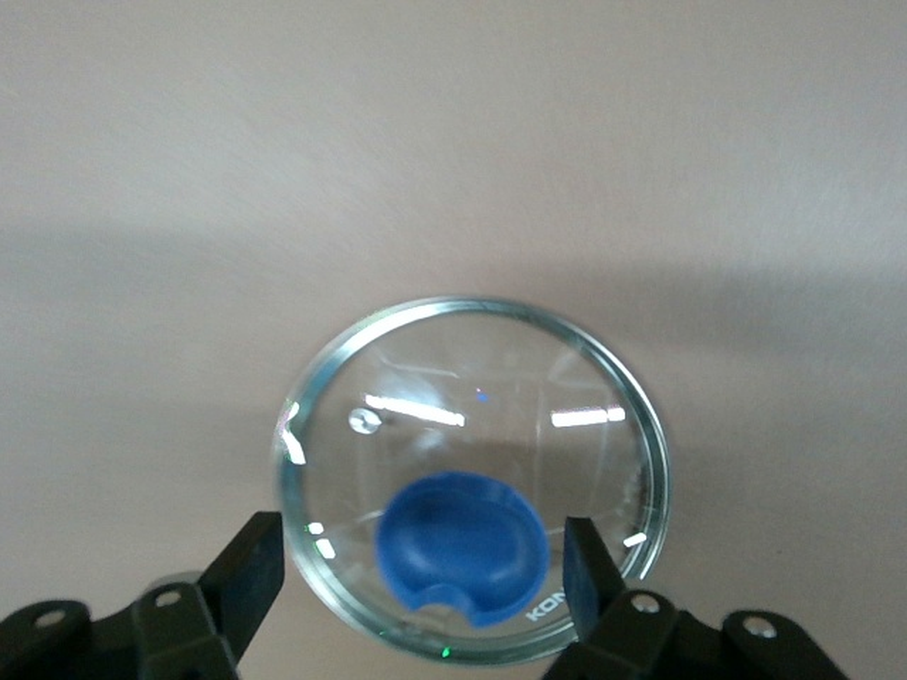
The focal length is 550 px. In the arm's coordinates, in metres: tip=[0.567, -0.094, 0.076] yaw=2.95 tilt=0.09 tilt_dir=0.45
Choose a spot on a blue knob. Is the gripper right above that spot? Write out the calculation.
Blue knob: at (464, 544)
Where the gripper would land: (433, 515)
Gap right in the picture ≈ 0.010 m
Gap up in the picture ≈ -0.010 m
Picture right, in the arm's axes = (cos(yaw), sin(yaw)) = (cos(2.95), sin(2.95)) = (-0.982, 0.190)
Picture up, in the arm's axes = (-sin(yaw), cos(yaw)) = (-0.190, -0.982)
Move = gap right · picture right + gap up · picture up = 0.010 · (-0.982, 0.190) + (-0.010) · (-0.190, -0.982) = (-0.008, 0.012) m
Goal = tip + move = (0.567, -0.094) + (-0.008, 0.012) = (0.559, -0.082) m
Distance to move = √((-0.008)² + 0.012²) = 0.014 m
Lined up (within 0.02 m)? 0.014 < 0.02, so yes
